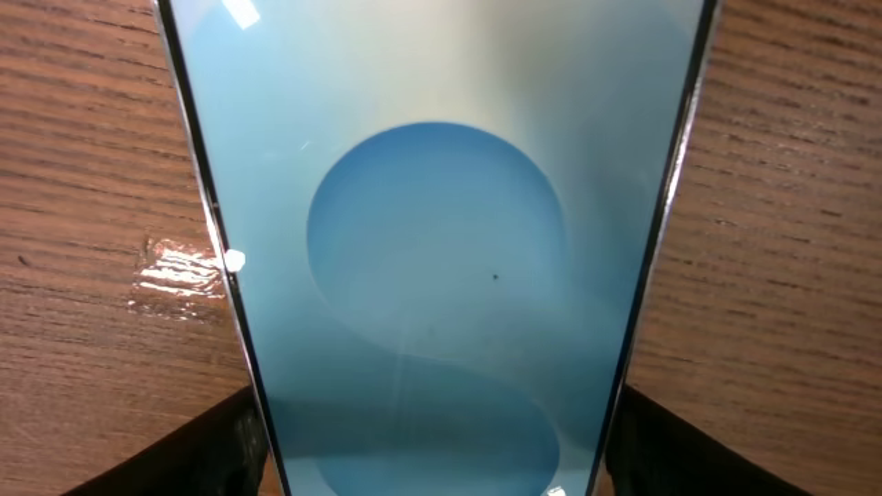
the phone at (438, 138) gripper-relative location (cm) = right 0.1; up 5.8; back 0.4
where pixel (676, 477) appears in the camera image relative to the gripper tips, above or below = below
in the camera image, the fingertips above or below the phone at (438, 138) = below
